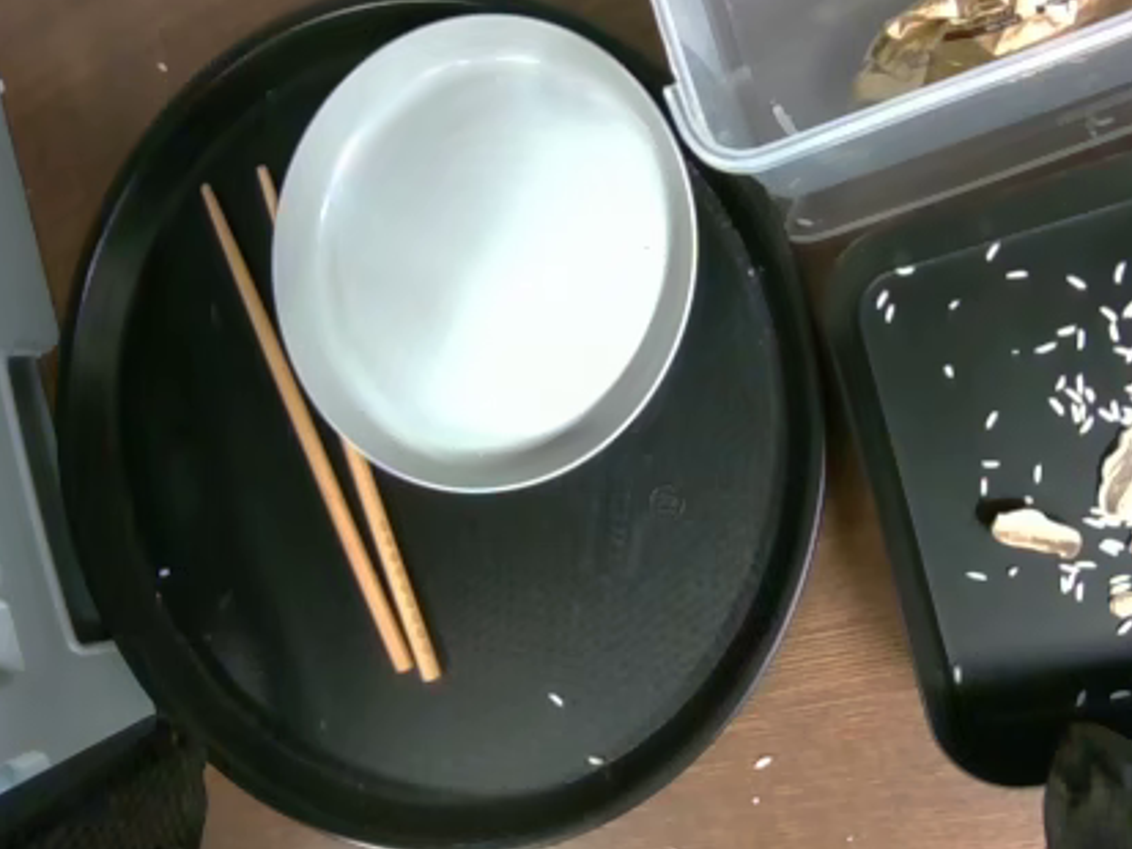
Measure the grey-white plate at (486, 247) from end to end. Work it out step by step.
Actual span ~ 18.8 cm
Edge pixels: (483, 15), (483, 491)
Span in the image = 491 - 15 = 476 px
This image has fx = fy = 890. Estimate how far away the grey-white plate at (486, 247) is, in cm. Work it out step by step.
Distance from the camera = focal length * actual span / span in the image = 890 * 18.8 / 476 = 35.2 cm
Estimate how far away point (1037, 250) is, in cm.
30.8
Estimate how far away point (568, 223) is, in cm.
35.8
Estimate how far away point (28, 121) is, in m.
0.454
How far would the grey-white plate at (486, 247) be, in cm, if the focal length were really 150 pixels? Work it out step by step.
Distance from the camera = focal length * actual span / span in the image = 150 * 18.8 / 476 = 5.9 cm
